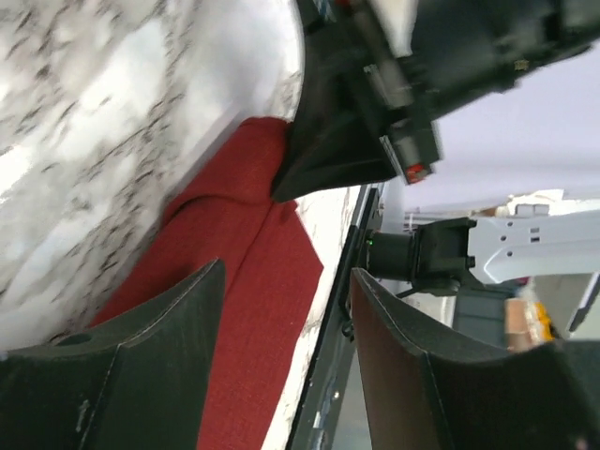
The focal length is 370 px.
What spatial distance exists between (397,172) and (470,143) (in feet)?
1.845

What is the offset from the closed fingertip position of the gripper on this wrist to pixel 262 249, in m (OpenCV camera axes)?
(-0.019, -0.006, 0.085)

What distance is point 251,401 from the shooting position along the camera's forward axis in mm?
228

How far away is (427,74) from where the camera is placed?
134 millimetres

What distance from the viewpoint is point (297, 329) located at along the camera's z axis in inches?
10.83

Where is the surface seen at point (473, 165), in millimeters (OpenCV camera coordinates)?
(343, -128, 730)

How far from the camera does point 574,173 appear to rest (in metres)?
0.716

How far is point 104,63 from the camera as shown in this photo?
0.134 m

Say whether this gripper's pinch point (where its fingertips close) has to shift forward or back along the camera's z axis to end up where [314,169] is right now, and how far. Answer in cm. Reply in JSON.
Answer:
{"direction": "forward", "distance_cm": 6.3}

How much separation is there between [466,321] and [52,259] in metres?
2.541

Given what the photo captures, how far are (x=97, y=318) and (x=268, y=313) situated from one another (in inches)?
4.94

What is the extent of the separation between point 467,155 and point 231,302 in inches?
25.41

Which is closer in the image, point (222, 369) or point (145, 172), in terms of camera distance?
point (145, 172)

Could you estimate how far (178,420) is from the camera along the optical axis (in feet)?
0.301

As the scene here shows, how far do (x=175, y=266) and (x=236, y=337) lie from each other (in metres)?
0.076

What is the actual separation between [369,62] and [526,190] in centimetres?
76.9

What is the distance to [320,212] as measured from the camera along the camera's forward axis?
1.159ft

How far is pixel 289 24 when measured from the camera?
0.874ft

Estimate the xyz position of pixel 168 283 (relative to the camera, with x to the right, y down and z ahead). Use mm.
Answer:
(-57, 23, 155)

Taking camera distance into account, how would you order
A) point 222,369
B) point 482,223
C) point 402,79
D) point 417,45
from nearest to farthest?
point 402,79 < point 417,45 < point 222,369 < point 482,223

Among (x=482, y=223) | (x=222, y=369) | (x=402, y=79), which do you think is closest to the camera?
(x=402, y=79)

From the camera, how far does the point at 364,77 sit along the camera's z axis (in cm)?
14.2

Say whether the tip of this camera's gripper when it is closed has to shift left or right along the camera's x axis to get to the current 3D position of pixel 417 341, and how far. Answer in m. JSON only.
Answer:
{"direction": "right", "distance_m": 0.030}

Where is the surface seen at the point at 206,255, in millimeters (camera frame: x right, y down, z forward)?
(-45, 12, 173)

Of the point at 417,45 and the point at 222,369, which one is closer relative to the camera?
the point at 417,45

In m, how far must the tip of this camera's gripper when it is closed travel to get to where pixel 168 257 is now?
0.052

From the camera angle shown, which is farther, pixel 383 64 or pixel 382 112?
pixel 382 112
